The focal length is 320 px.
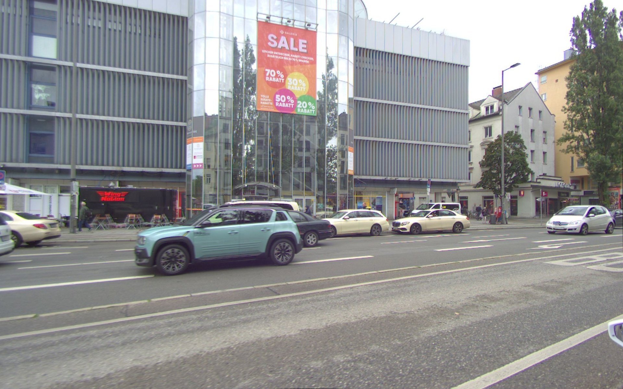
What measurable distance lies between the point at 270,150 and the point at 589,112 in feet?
126

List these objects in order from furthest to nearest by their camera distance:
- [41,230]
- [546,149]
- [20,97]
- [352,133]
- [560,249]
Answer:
[546,149] > [352,133] > [20,97] > [41,230] > [560,249]

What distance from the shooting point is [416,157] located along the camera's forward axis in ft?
118

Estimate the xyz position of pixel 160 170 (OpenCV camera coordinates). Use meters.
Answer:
(-13.55, -2.19, 28.19)

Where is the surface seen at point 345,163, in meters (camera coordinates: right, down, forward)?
(2.69, -2.72, 26.95)

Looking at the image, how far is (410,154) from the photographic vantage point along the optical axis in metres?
35.8

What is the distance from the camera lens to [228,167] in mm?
24151

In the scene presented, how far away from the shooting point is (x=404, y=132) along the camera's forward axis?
36.0m

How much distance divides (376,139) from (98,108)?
26.1 meters

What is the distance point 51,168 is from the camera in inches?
1013

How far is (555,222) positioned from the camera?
18.0 m

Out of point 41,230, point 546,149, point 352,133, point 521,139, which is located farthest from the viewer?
point 546,149

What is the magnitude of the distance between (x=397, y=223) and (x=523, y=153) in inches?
1338

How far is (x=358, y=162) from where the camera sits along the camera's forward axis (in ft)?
113

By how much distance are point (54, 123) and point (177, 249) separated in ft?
85.0

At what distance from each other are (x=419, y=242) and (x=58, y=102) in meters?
29.5

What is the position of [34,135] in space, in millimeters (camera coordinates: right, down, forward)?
(-22214, -4644, 25372)

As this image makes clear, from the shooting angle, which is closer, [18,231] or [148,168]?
[18,231]

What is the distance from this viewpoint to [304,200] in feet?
91.7

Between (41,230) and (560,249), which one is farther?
(41,230)

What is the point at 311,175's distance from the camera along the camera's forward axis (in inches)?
2664

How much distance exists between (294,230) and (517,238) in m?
10.8

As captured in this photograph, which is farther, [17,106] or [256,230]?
[17,106]
